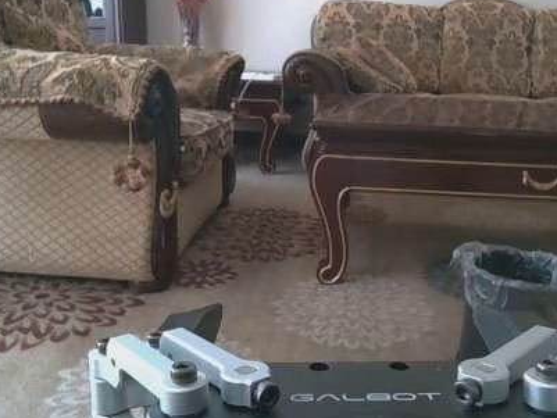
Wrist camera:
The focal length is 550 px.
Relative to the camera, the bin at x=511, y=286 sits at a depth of 1.09 m.
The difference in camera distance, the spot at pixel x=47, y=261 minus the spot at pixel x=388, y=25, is -1.54 m.
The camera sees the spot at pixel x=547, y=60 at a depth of 3.02 m.
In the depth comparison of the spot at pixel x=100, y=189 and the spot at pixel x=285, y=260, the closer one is the spot at pixel x=100, y=189.
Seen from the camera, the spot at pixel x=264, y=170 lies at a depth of 2.99 m.
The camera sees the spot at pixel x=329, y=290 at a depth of 1.65 m.
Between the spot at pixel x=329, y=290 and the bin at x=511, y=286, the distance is 0.65 m.
